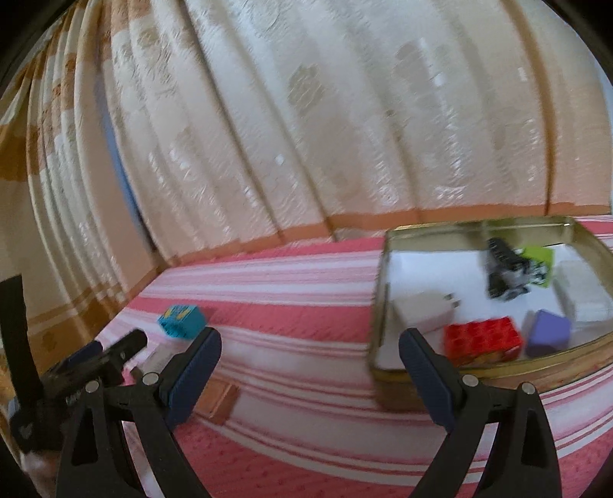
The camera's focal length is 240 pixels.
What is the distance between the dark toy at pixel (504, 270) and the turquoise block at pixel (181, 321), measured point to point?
About 0.362 m
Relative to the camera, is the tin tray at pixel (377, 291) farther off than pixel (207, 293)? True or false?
False
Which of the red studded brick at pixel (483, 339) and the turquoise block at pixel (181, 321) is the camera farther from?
The turquoise block
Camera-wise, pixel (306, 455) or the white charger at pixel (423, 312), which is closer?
Pixel (306, 455)
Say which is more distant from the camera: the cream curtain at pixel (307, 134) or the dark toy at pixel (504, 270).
The cream curtain
